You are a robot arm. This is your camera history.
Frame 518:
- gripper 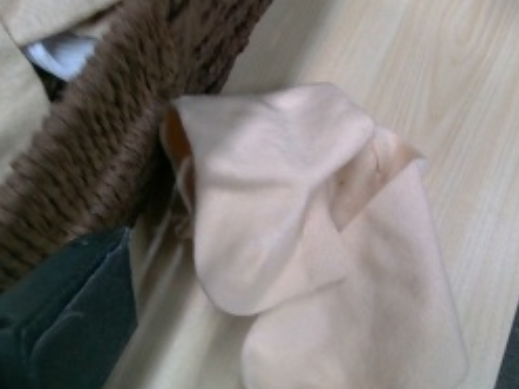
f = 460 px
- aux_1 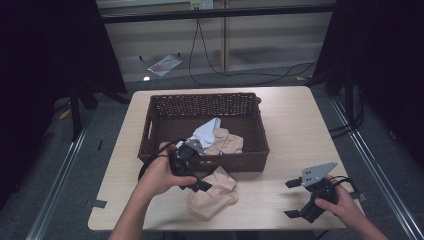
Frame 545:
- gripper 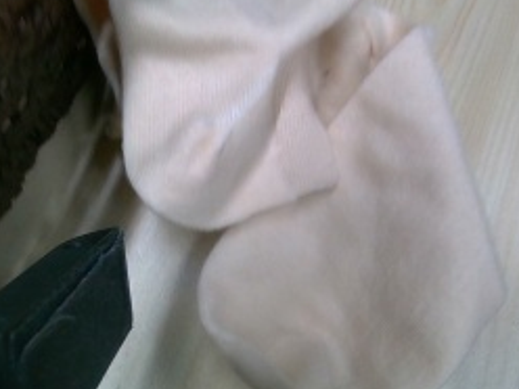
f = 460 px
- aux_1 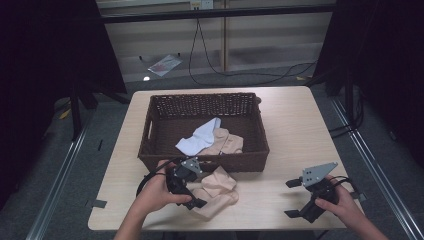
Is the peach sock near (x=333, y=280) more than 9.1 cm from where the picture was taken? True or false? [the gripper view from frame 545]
true
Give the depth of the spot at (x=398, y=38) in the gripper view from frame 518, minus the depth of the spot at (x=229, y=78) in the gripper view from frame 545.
11.4 cm
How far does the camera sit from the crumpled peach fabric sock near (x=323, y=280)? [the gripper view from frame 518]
18.6 cm
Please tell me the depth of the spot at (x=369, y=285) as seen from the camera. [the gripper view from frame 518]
18.7 cm
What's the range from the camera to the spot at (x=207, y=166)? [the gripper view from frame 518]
16.3 cm
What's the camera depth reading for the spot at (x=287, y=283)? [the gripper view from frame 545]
14.6 cm
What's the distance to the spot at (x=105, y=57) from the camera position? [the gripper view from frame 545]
13.0 cm
